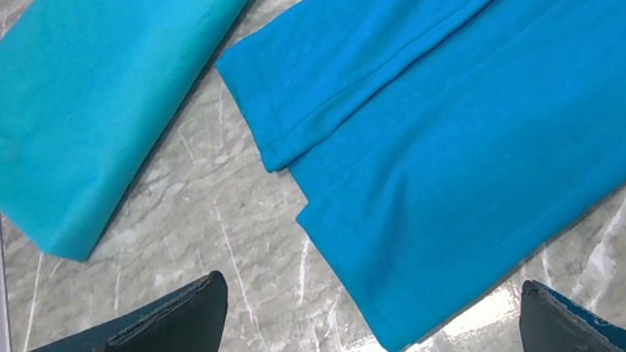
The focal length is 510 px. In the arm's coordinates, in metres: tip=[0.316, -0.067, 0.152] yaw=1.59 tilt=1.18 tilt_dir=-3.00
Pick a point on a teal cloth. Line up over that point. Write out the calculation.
Teal cloth: at (81, 88)
Spot straight below the gripper: (454, 332)
Offset right in the picture: about -0.266 m
Offset up in the picture: about 0.175 m
Picture right, in the arm's axes = (cos(yaw), sin(yaw)) = (cos(1.59), sin(1.59)) = (-0.019, 1.000)
Picture up, in the arm's axes = (-sin(yaw), cos(yaw)) = (-1.000, -0.019)
Move = offset right * picture right + offset up * picture up = -0.266 * (-0.019, 1.000) + 0.175 * (-1.000, -0.019) = (-0.170, -0.269) m
Goal = tip + move = (0.316, -0.067) + (-0.170, -0.269) = (0.146, -0.336) m
Distance to move = sqrt((-0.170)^2 + (-0.269)^2) = 0.318 m
Lined up already (within 0.02 m)? 0.318 >= 0.02, so no
